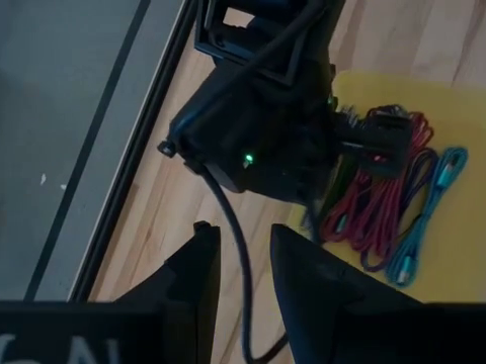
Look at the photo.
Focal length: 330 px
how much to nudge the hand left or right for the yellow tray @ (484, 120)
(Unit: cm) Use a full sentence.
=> Measured sideways from the fingers, the position of the yellow tray is 28.6 cm to the right.
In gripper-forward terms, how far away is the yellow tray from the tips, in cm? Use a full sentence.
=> The gripper's remaining advance to be level with the yellow tray is 27.1 cm.
